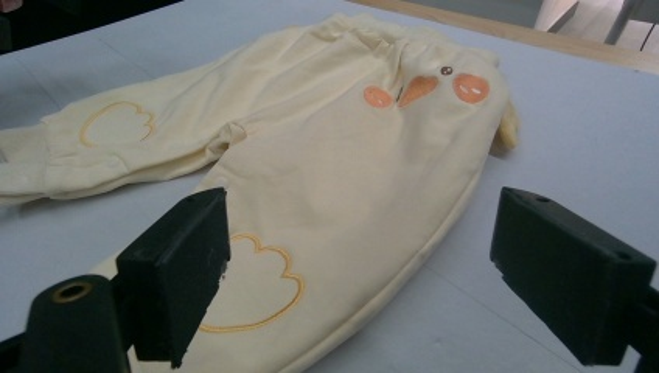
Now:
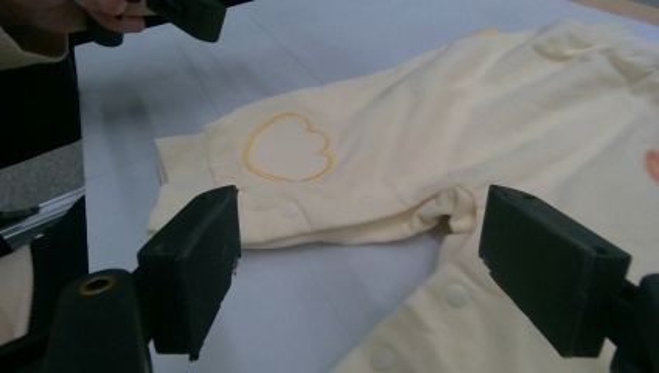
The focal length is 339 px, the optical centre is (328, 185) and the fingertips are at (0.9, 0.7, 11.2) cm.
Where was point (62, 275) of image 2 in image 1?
out of view
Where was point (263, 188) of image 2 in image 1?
[92, 152]
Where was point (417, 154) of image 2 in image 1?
[217, 113]
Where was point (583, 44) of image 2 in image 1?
[343, 28]
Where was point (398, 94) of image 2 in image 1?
[208, 78]
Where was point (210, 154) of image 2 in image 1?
[47, 137]
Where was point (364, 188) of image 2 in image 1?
[174, 140]
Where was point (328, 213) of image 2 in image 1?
[142, 158]
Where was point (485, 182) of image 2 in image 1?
[256, 120]
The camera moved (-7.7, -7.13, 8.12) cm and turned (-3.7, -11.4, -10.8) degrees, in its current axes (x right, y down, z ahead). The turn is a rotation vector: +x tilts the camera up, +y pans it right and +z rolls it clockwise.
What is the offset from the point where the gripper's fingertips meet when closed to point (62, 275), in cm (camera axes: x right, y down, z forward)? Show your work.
Match in image 1: out of view, so can't triangulate
Depth ≈ 25.4 cm
Right of the camera ≈ -20.2 cm
Down from the camera ≈ 6.8 cm
Offset = (right, down, depth) - fingertips = (-20.2, 6.8, 25.4) - (0.9, 0.7, 11.2) = (-21.1, 6.1, 14.2) cm
If I closed now, would that point be between the fingertips? no
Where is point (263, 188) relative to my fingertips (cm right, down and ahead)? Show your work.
Match in image 1: (92, 152)
Lens distortion: small
Corrected for the turn = (92, 152) rotated by (3.7, 11.4, 10.8) degrees = (190, 101)
Shift in y = 101 - 188 = -87 px
Pixels from centre = 101 - 185 = -84 px
Depth = (focal length * move down - pixels from centre * move ahead) / shift = (339 * (-7.13) - (-84) * 8.12) / (-87) = (-2417.07 - (-682.08)) / (-87) = -1734.99 / (-87) = 19.9 cm
Right of the camera = (x - centre x) * depth / focal length = (263 - 328) * 19.9 / 339 = -3.8 cm
Down from the camera = (y - centre y) * depth / focal length = (188 - 185) * 19.9 / 339 = 0.2 cm
Offset = (right, down, depth) - fingertips = (-3.8, 0.2, 19.9) - (0.9, 0.7, 11.2) = (-4.7, -0.5, 8.7) cm
If I closed now, would that point be between the fingertips? no
